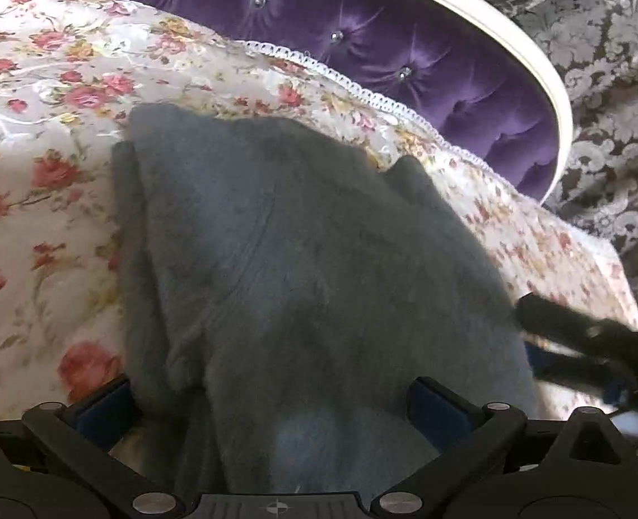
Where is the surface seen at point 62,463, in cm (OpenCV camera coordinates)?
(-5.0, 4.0, 6.3)

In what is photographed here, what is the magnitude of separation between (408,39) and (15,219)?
437 mm

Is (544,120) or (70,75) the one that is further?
(544,120)

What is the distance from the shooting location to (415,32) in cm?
42.0

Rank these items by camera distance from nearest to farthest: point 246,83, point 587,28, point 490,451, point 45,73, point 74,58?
point 490,451 → point 45,73 → point 74,58 → point 246,83 → point 587,28

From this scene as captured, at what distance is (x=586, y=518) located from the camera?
0.158 feet

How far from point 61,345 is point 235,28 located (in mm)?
379

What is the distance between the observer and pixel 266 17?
0.383 meters

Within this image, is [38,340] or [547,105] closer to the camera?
[38,340]

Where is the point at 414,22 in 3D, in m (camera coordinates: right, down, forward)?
(0.116, -0.272, 0.414)

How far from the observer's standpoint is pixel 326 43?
16.20 inches

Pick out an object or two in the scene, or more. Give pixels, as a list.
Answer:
- grey garment (309,269)

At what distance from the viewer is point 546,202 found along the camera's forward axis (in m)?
0.728

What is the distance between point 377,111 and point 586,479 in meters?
0.422

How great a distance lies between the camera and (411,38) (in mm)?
423

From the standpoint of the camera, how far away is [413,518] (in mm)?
57

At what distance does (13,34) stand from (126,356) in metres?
0.256

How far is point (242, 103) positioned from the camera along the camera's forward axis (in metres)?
0.286
